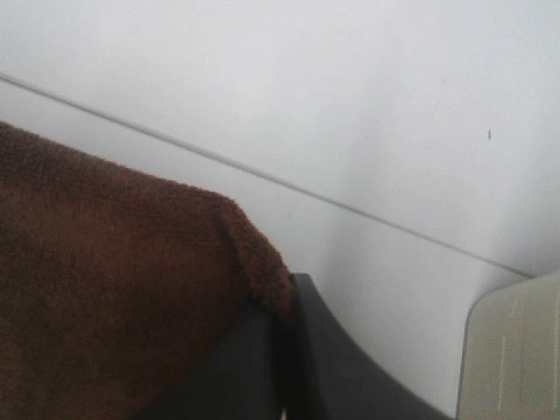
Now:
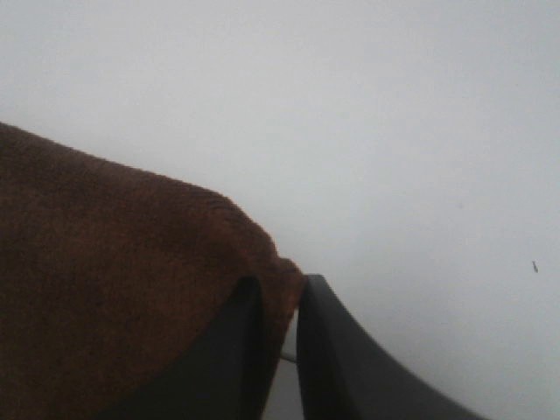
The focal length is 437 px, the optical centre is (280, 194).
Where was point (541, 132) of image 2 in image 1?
[516, 13]
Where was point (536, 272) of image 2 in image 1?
[490, 139]
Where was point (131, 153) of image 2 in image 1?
[171, 28]
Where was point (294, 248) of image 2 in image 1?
[309, 118]
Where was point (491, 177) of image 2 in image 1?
[467, 57]
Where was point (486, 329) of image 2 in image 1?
[442, 181]
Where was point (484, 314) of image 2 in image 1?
[442, 170]
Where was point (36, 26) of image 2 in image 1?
out of view
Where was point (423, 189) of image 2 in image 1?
[412, 68]
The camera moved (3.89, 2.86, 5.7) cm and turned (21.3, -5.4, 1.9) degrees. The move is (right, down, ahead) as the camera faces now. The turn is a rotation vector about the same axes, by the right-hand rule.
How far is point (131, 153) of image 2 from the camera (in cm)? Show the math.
Same point in image 1: (171, 28)
Lens distortion: small
Corrected for the turn = (171, 28) rotated by (-21.3, 5.4, -1.9) degrees = (217, 202)
Disparity in x = 217 - 131 = 86 px
Pixels from centre = 217 - 280 = -63 px
Depth = (focal length * move right - pixels from centre * move ahead) / disparity = (437 * 3.89 - (-63) * 5.7) / 86 = (1699.93 - (-359.1)) / 86 = 2059.03 / 86 = 23.9 cm
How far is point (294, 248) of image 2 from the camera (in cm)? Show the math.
Same point in image 1: (309, 118)
Lens distortion: small
Corrected for the turn = (309, 118) rotated by (-21.3, 5.4, -1.9) degrees = (352, 281)
Disparity in x = 352 - 294 = 58 px
Pixels from centre = 352 - 280 = 72 px
Depth = (focal length * move right - pixels from centre * move ahead) / disparity = (437 * 3.89 - 72 * 5.7) / 58 = (1699.93 - 410.4) / 58 = 1289.53 / 58 = 22.2 cm
